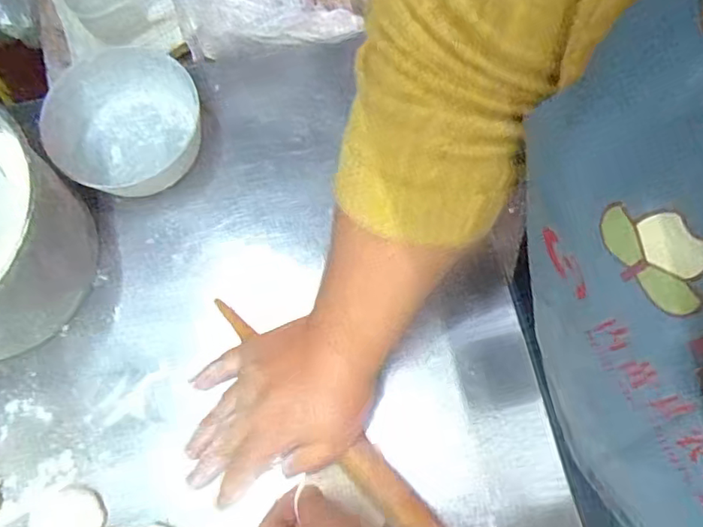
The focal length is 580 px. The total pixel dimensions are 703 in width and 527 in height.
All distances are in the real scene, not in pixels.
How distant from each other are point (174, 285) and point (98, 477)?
145mm

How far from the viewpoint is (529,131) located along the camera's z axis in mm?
218

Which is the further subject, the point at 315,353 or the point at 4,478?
the point at 4,478

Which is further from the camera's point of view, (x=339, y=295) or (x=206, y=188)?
(x=206, y=188)

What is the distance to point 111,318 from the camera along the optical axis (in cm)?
43.9

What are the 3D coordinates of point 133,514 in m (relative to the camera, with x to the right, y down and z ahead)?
(-0.150, 0.172, 0.400)

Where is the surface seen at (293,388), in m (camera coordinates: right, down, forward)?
(-0.037, 0.079, 0.369)

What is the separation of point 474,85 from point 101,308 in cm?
32.8

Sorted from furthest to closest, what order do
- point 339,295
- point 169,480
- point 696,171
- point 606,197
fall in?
point 169,480 > point 339,295 > point 606,197 > point 696,171

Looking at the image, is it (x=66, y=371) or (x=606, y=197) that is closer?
(x=606, y=197)

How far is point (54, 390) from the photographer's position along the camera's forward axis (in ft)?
1.396

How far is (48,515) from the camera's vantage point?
0.401 metres

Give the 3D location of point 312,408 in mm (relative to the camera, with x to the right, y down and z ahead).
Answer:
(-25, 91, 363)

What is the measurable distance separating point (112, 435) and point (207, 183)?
0.202 metres

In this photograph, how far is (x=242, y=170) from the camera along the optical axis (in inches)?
18.63

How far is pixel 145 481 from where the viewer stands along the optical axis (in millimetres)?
408

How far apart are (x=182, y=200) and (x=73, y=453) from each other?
20.1 centimetres

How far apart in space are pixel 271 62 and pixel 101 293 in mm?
236

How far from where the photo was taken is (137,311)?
44.1 cm

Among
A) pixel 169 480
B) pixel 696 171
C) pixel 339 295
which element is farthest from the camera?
pixel 169 480

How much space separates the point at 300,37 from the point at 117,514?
0.394 meters

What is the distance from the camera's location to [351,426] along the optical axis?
1.225ft

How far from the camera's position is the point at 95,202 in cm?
45.2
